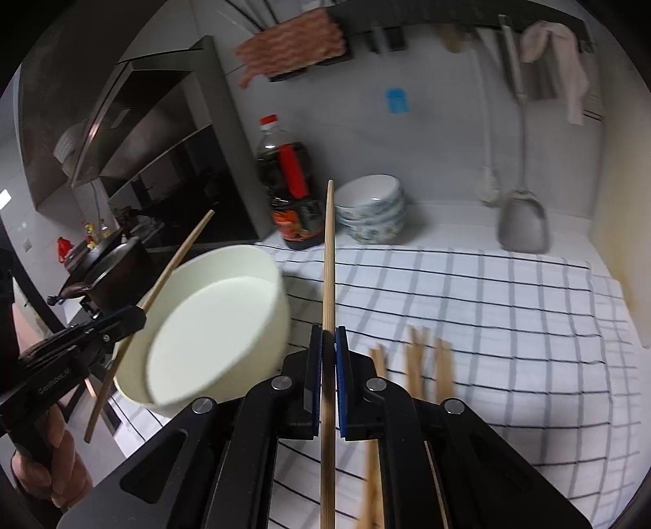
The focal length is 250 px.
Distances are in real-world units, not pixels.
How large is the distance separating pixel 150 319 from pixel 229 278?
16.7 cm

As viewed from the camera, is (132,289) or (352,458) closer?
(352,458)

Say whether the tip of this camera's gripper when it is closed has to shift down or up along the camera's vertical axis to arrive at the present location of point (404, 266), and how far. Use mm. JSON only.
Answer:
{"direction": "up", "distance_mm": 53}

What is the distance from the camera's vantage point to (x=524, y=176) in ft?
0.870

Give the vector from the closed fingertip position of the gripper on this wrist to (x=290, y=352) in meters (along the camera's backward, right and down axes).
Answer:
(-0.168, -0.046, 0.055)

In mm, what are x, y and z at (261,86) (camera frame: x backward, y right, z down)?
(-381, -131, -384)

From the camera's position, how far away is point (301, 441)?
20.5 cm

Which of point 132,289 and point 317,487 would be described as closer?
point 317,487

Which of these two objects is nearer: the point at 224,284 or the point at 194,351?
the point at 194,351

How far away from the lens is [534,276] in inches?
10.10

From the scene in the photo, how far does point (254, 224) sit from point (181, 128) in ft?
0.959

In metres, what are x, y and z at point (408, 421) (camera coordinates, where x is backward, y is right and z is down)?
(-0.059, 0.023, 0.040)

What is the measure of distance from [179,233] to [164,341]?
1.530ft

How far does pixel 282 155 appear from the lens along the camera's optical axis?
0.373 metres

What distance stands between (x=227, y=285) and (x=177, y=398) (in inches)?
9.96

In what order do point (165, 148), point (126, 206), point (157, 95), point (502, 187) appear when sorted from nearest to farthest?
point (502, 187), point (157, 95), point (165, 148), point (126, 206)

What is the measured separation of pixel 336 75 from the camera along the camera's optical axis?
0.328 m

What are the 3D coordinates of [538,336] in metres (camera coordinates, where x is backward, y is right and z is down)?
(-0.206, 0.244, 0.068)

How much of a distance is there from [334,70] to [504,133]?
303mm

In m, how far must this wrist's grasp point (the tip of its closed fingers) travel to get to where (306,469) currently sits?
0.152

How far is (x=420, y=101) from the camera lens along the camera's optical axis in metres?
0.310

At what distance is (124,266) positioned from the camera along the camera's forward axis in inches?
14.61

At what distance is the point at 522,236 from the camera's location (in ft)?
0.927

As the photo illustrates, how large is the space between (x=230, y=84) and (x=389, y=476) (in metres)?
0.620

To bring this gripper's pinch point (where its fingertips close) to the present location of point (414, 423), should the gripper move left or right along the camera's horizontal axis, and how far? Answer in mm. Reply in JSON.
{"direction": "right", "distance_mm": 23}

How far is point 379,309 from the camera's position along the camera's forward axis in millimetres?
316

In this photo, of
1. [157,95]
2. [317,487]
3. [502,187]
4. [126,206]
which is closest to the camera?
[317,487]
